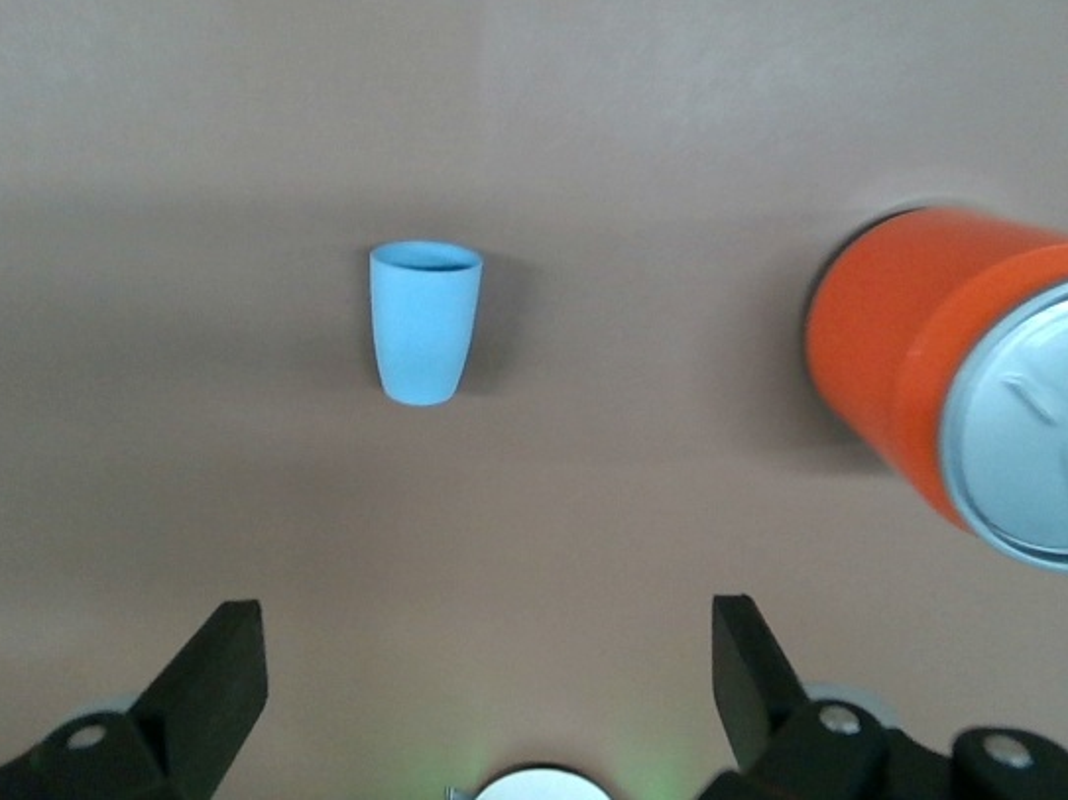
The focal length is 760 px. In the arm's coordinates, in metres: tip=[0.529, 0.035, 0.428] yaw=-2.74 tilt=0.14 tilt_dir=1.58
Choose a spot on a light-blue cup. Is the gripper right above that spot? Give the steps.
Light-blue cup: at (423, 284)
Where the gripper would land: (549, 274)
Gap right in the picture: about -0.081 m
Gap up in the picture: about 0.006 m
Picture right, in the arm's axes = (cos(yaw), sin(yaw)) = (cos(-2.74), sin(-2.74)) = (-0.920, -0.391)
Picture up, in the arm's axes = (-sin(yaw), cos(yaw)) = (0.391, -0.920)
Move = gap right * picture right + gap up * picture up = -0.081 * (-0.920, -0.391) + 0.006 * (0.391, -0.920) = (0.077, 0.026) m
Goal = tip + move = (0.529, 0.035) + (0.077, 0.026) = (0.606, 0.061) m
Distance to move = sqrt(0.077^2 + 0.026^2) = 0.081 m
Lined up (within 0.02 m)? 0.081 >= 0.02, so no
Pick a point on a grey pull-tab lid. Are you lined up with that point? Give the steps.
Grey pull-tab lid: at (1053, 421)
Where the gripper would land: (549, 274)
Gap right in the picture: about 0.262 m
Gap up in the picture: about -0.044 m
Picture right, in the arm's axes = (cos(yaw), sin(yaw)) = (cos(-2.74), sin(-2.74)) = (-0.920, -0.391)
Picture up, in the arm's axes = (-sin(yaw), cos(yaw)) = (0.391, -0.920)
Move = gap right * picture right + gap up * picture up = 0.262 * (-0.920, -0.391) + (-0.044) * (0.391, -0.920) = (-0.258, -0.062) m
Goal = tip + move = (0.529, 0.035) + (-0.258, -0.062) = (0.271, -0.027) m
Distance to move = sqrt((-0.258)^2 + (-0.062)^2) = 0.265 m
Lined up (within 0.02 m)? 0.265 >= 0.02, so no
